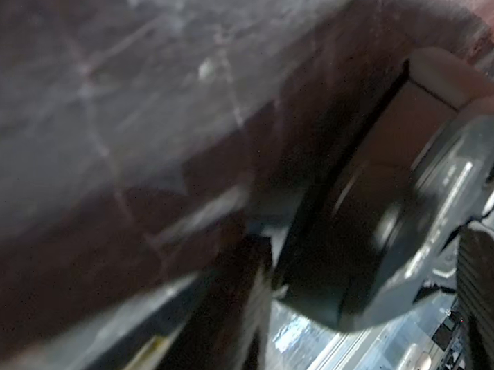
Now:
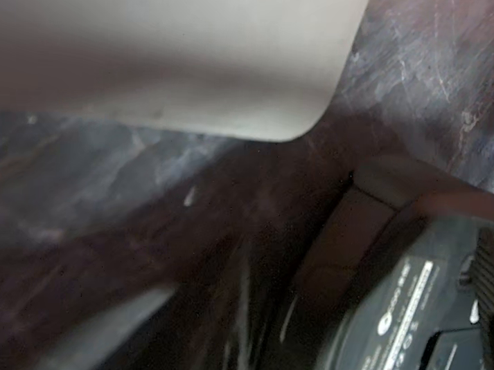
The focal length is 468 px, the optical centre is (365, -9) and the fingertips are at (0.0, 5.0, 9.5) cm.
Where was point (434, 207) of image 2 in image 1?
[486, 107]
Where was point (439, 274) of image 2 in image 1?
[473, 174]
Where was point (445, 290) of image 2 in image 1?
[473, 188]
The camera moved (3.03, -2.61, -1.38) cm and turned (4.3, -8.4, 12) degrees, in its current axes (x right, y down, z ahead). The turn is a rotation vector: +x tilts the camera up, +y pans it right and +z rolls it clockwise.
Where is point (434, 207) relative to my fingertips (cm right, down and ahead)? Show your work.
Match in image 1: (486, 107)
Lens distortion: small
With the camera's turn undone = (486, 107) rotated by (-4.3, 8.4, -12) degrees = (593, 115)
Parallax in x = 593 - 434 = 159 px
Pixels from centre = 593 - 365 = 228 px
Depth = (focal length * move right - pixels from centre * move ahead) / parallax = (468 * 3.03 - 228 * (-1.38)) / 159 = (1418.04 - (-314.64)) / 159 = 1732.68 / 159 = 10.9 cm
Right of the camera ~ 1.6 cm
Down from the camera ~ 4.7 cm
Offset = (right, down, depth) - fingertips = (1.6, 4.7, 10.9) - (0.0, 5.0, 9.5) = (1.6, -0.3, 1.4) cm
Would closing now pinch that exact spot? maybe
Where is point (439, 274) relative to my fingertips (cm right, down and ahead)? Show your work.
Match in image 1: (473, 174)
Lens distortion: small
With the camera's turn undone = (473, 174) rotated by (-4.3, 8.4, -12) degrees = (596, 190)
Parallax in x = 596 - 439 = 157 px
Pixels from centre = 596 - 365 = 231 px
Depth = (focal length * move right - pixels from centre * move ahead) / parallax = (468 * 3.03 - 231 * (-1.38)) / 157 = (1418.04 - (-318.78)) / 157 = 1736.82 / 157 = 11.1 cm
Right of the camera ~ 1.8 cm
Down from the camera ~ 6.3 cm
Offset = (right, down, depth) - fingertips = (1.8, 6.3, 11.1) - (0.0, 5.0, 9.5) = (1.8, 1.3, 1.6) cm
Would closing now pinch that exact spot? no
